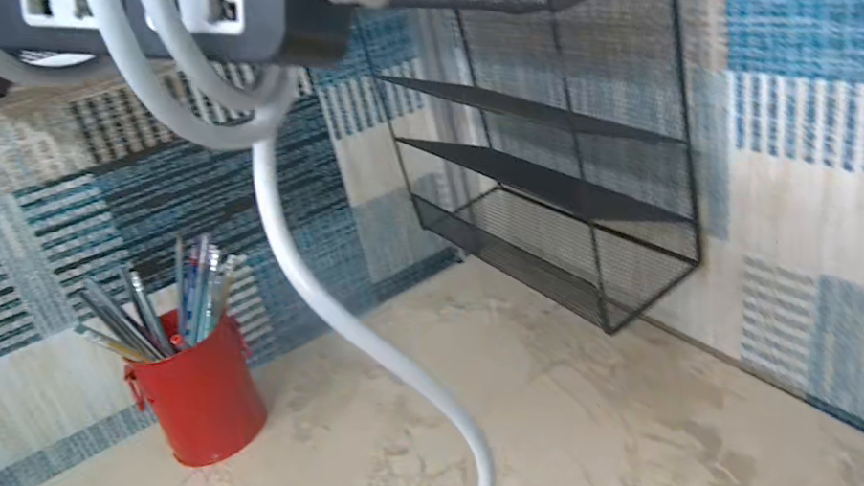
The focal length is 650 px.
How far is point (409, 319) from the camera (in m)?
0.778
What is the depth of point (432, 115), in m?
0.875
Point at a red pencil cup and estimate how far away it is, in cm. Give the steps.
Position in the image: (202, 396)
Edges: (180, 351), (231, 455)
Apparent size = sqrt((231 - 180)^2 + (455 - 351)^2) = 116 px
True size: about 11.1 cm
Distance from the camera = focal length * true size / apparent size = 650 * 11.1 / 116 = 62.2 cm
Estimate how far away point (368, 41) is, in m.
0.798
